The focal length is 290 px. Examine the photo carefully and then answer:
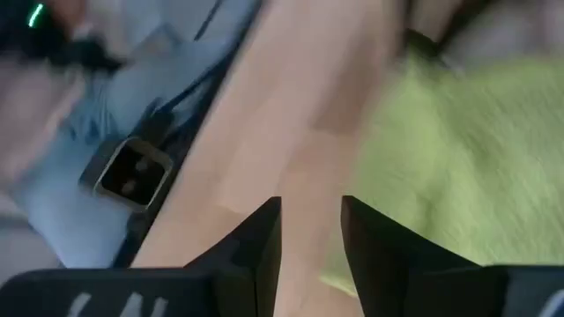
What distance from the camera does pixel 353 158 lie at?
177 millimetres

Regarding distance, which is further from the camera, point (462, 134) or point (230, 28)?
point (230, 28)

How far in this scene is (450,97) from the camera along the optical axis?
0.167 meters

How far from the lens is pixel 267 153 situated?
209 millimetres

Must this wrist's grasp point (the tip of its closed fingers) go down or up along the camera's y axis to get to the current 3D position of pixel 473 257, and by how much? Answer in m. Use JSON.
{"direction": "down", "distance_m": 0.026}

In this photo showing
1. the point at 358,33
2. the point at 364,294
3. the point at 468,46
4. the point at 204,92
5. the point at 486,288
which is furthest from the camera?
the point at 204,92

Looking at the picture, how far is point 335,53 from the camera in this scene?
22.3 centimetres

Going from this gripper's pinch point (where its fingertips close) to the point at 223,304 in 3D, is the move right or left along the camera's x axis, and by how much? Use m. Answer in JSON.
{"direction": "left", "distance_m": 0.019}

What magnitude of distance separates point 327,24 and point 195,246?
20.6 centimetres

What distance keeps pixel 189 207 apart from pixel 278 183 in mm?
76

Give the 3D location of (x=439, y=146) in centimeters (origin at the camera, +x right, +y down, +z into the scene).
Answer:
(8.5, -0.7, 15.8)

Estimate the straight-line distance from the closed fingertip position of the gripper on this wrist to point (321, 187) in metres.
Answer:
0.071

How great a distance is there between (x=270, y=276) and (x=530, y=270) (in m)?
0.057

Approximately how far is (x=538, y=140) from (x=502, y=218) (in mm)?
44

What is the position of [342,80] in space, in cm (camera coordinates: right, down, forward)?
(4.2, -5.8, 20.8)

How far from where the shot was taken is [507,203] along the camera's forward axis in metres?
0.132

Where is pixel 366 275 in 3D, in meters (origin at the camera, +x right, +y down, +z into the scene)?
(0.023, 0.033, 0.080)

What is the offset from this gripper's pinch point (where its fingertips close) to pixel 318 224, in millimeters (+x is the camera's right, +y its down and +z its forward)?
(9, 19, 60)

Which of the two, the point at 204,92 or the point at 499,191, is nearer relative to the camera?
the point at 499,191

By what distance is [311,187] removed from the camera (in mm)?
182

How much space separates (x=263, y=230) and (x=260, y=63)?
0.691 ft

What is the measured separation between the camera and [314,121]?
204 mm

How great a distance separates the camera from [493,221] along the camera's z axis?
0.431ft

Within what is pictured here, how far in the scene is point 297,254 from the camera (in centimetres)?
16.6

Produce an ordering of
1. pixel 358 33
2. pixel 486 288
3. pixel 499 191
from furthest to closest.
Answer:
1. pixel 358 33
2. pixel 499 191
3. pixel 486 288

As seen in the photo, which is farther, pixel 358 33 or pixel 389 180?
pixel 358 33

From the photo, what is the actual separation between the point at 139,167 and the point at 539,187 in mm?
235
